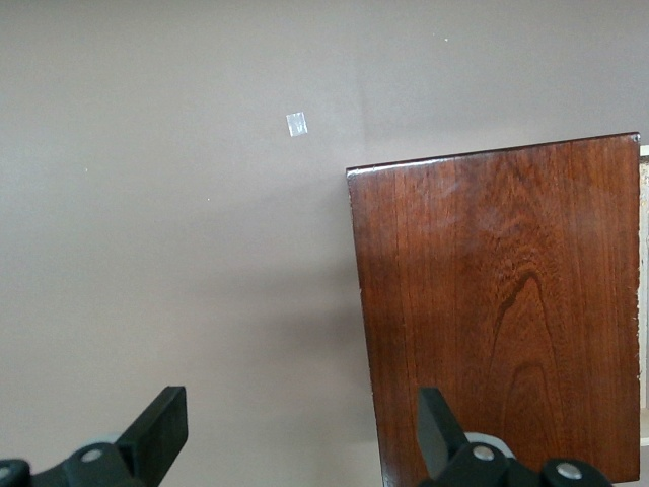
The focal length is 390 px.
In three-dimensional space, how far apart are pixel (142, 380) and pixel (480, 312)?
52.4cm
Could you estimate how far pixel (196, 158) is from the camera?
55.6cm
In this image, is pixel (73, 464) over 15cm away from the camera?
no
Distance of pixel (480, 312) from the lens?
36.6cm
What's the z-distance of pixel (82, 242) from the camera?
58.3cm
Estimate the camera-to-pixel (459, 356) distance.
37.4cm
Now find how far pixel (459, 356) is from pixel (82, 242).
54.6cm
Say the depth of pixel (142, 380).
61.7cm
